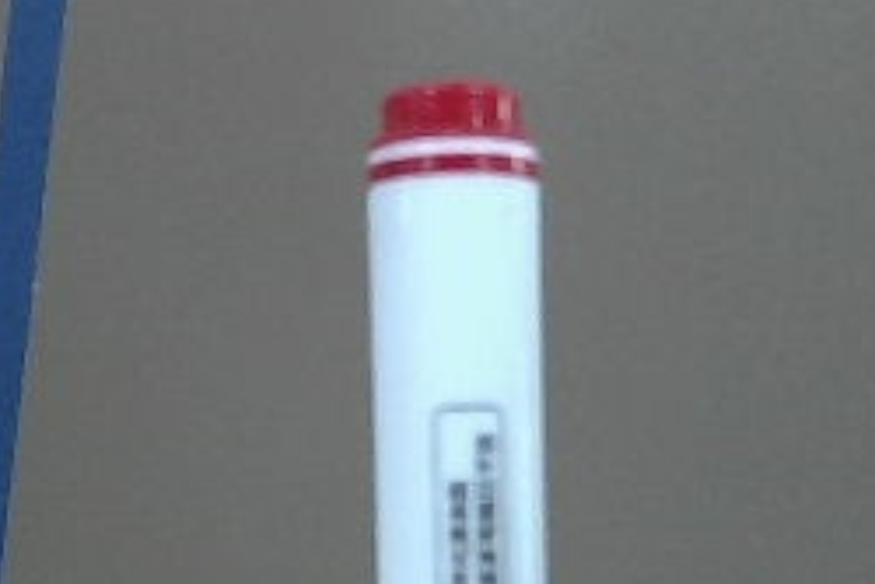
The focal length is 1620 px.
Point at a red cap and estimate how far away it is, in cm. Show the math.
Location: (439, 127)
Opposite edges: (382, 131), (522, 128)
Size in the image = √((522 - 382)² + (131 - 128)²) = 140 px
Physical size ≈ 1.2 cm
Depth = focal length × physical size / size in the image = 1620 × 1.2 / 140 = 13.9 cm
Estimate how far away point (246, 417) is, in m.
0.307
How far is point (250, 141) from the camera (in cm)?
30.8
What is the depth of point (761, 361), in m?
0.317
